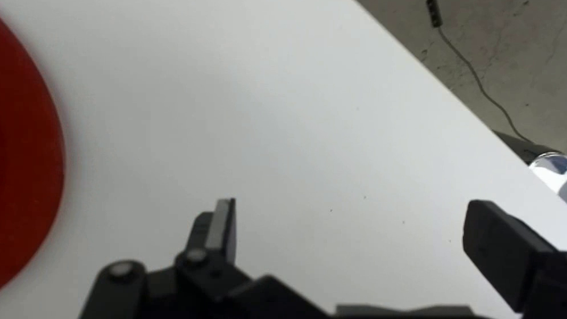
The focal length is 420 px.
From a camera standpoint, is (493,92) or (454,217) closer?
(454,217)

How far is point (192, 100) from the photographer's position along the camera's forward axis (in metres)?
0.328

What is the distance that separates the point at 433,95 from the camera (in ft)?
1.276

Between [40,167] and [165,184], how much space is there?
3.65 inches

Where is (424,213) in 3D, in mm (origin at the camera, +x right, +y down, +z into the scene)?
(144, 56, 431)

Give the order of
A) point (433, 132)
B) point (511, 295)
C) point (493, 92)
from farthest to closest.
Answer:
1. point (493, 92)
2. point (433, 132)
3. point (511, 295)

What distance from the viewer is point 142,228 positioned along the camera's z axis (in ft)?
1.141

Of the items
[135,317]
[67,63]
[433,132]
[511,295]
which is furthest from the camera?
[433,132]

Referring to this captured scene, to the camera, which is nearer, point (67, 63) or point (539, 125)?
point (67, 63)

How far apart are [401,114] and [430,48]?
52.14 inches

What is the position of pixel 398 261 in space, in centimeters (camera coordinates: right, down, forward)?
(12.1, 10.8, 44.2)

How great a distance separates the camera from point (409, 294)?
462 millimetres

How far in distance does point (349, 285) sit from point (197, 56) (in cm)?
27.5

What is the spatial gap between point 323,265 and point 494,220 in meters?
0.287

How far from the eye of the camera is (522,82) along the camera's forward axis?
1751 mm

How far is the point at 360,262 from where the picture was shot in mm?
428

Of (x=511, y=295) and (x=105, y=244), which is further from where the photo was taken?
(x=105, y=244)

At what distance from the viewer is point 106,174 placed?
0.325 m

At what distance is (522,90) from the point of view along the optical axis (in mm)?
1761

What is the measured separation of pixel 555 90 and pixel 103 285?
210.6cm

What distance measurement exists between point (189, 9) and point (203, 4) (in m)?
0.011

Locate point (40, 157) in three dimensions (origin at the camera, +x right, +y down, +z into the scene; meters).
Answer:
(-0.168, -0.001, 0.282)

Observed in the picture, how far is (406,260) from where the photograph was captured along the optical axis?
1.459ft
